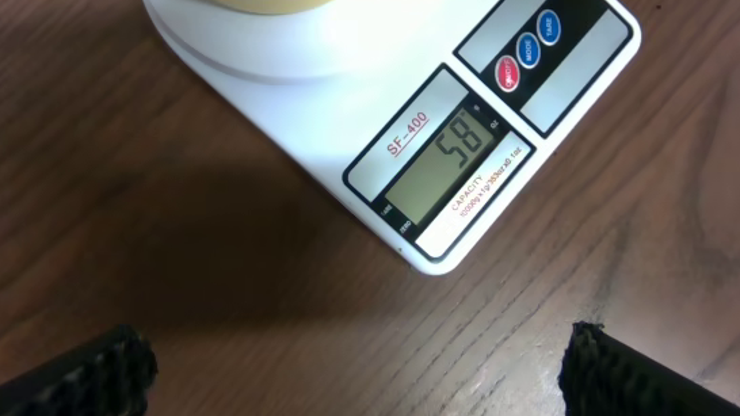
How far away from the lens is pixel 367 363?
19.2 cm

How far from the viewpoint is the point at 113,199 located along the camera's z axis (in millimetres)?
200

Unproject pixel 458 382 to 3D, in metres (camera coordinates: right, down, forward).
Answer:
(0.038, 0.075, 0.191)

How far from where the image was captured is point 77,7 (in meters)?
0.212

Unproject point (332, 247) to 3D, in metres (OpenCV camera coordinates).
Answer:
(-0.017, 0.018, 0.198)

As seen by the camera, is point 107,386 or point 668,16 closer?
point 107,386

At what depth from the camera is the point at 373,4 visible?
0.590ft

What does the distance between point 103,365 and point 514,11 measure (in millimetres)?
197

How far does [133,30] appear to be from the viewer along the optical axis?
0.210 meters

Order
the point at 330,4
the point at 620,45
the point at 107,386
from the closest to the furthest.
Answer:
the point at 107,386 → the point at 330,4 → the point at 620,45

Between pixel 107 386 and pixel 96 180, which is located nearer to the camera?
pixel 107 386

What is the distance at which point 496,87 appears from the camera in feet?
0.626

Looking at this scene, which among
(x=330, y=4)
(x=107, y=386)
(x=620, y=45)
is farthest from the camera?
(x=620, y=45)

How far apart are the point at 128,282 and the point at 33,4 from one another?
148 millimetres

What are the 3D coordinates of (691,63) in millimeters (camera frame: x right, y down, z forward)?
(155, -70, 212)

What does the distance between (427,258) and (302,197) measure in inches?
2.47

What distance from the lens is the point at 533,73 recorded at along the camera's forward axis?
0.193 meters

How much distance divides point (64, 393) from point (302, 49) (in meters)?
0.145

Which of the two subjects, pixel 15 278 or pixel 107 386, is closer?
pixel 107 386

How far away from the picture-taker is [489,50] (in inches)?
7.52

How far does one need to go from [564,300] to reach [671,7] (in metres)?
0.154

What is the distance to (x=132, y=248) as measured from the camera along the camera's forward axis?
0.197m

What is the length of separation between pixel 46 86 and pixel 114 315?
0.115 meters
